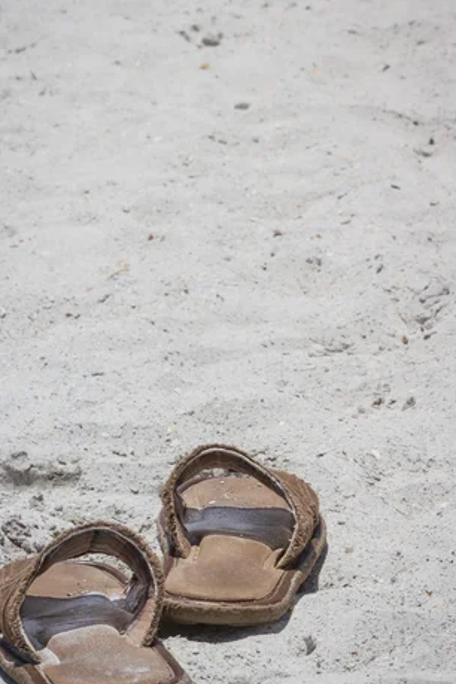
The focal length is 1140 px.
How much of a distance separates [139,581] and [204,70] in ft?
8.04

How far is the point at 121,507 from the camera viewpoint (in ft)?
8.77

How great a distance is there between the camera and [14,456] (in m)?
2.78

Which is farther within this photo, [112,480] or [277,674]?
[112,480]

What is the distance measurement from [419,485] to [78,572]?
2.75 ft

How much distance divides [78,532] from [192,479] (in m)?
0.46

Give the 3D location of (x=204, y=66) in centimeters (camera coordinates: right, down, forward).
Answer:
(-9, -104, 434)

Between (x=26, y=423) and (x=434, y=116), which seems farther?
(x=434, y=116)

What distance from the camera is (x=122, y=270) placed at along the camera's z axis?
3454mm

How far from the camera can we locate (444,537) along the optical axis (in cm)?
257

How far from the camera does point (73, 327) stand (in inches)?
128

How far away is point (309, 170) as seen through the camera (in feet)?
12.6

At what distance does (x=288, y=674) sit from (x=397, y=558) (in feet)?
1.39

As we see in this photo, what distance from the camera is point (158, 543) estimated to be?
103 inches

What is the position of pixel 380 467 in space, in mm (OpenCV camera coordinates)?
(376, 308, 2808)

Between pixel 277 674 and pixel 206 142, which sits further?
pixel 206 142

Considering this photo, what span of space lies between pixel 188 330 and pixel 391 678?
1.31m

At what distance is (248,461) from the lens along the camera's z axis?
105 inches

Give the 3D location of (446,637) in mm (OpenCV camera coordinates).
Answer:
(442, 598, 2306)

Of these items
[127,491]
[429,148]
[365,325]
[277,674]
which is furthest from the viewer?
[429,148]

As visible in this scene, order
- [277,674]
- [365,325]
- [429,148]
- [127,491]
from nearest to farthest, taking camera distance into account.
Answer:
[277,674] → [127,491] → [365,325] → [429,148]

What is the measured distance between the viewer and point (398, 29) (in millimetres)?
4516

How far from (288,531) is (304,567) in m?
0.14
